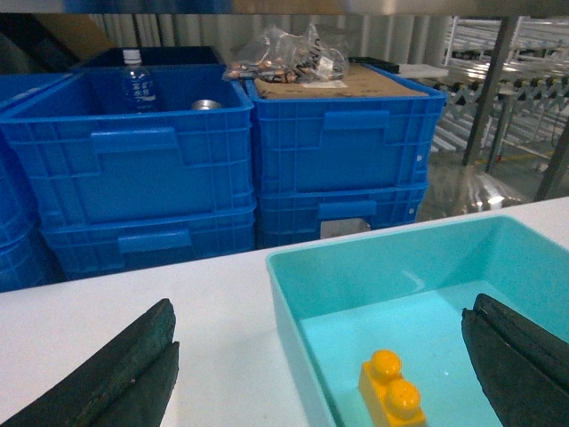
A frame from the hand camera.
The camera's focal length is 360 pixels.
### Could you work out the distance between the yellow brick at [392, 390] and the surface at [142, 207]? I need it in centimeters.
approx. 41.5cm

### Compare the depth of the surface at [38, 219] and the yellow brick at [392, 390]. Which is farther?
the surface at [38, 219]

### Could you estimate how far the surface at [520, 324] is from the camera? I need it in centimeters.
approx. 8.4cm

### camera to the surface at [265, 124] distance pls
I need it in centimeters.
approx. 55.2cm

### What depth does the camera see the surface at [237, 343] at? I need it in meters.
approx. 0.401m

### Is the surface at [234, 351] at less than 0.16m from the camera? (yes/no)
no

